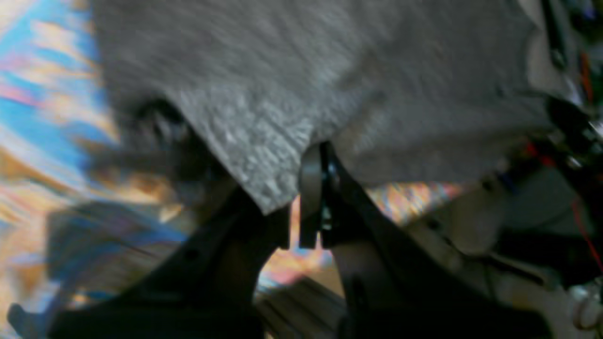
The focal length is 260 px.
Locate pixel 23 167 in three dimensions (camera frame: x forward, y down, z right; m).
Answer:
(0.112, -0.002, -0.126)

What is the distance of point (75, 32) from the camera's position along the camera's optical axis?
4.74 inches

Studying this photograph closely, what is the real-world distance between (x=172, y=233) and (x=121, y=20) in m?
0.111

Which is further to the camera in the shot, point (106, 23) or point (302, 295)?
point (302, 295)

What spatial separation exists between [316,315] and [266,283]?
11.9cm

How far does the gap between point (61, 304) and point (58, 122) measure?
0.086m

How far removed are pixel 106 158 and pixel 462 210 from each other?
1.238 m

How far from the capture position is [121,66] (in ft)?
0.392

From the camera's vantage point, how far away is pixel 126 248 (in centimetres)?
13.3

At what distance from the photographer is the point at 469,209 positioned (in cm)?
106.9

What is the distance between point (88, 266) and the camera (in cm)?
12.4

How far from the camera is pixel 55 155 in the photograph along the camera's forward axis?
4.64 inches

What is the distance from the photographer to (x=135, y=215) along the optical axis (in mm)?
135

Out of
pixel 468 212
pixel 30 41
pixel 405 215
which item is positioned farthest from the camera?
pixel 468 212

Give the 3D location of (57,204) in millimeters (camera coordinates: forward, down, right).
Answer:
(118, 15, -117)

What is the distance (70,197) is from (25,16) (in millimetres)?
83

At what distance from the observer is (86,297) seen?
4.89 inches

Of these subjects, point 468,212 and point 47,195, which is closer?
point 47,195

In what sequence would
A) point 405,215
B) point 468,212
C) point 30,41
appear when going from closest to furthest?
point 30,41
point 405,215
point 468,212

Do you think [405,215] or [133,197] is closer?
[133,197]

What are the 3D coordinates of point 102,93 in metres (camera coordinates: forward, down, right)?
(0.123, -0.038, -0.099)

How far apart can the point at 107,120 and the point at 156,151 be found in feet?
0.093

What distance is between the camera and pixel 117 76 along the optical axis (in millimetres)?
120
